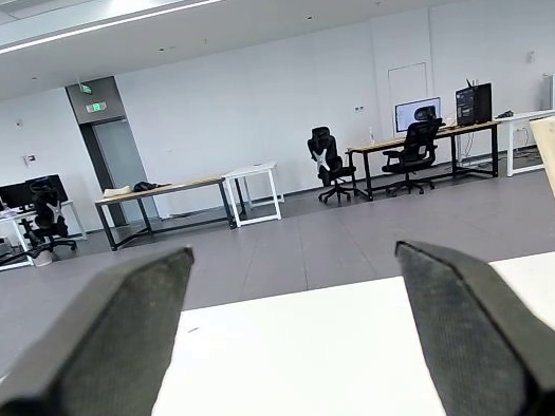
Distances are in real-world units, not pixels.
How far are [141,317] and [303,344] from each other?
15.05 inches

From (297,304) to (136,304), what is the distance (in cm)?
46.9

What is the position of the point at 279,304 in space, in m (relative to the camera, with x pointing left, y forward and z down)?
(-0.004, 0.522, 0.163)

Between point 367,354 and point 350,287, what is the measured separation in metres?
0.170

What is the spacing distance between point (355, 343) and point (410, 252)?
35.3cm

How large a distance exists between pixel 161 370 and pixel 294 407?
0.964 ft

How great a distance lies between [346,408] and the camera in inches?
11.78

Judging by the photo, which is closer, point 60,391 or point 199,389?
point 60,391

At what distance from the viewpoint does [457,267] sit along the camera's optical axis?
0.069 m

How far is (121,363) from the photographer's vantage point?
0.196 ft

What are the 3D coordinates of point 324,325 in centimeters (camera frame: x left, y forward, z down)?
(-6.7, 44.1, 16.8)

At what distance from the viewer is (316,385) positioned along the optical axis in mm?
335

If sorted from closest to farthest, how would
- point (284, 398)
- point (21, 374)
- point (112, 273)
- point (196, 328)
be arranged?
1. point (21, 374)
2. point (112, 273)
3. point (284, 398)
4. point (196, 328)

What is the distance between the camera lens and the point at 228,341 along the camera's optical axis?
44.6 centimetres

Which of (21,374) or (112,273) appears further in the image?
(112,273)

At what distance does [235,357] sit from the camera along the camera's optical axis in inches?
16.07

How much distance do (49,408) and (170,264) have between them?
0.136ft

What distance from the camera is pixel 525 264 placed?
0.504 metres

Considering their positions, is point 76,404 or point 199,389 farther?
point 199,389

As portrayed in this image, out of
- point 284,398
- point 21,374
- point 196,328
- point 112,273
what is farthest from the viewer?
point 196,328

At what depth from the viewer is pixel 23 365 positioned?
0.048m

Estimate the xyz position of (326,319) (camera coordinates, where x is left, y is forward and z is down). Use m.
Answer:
(-0.072, 0.455, 0.164)

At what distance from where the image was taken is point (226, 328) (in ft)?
1.569
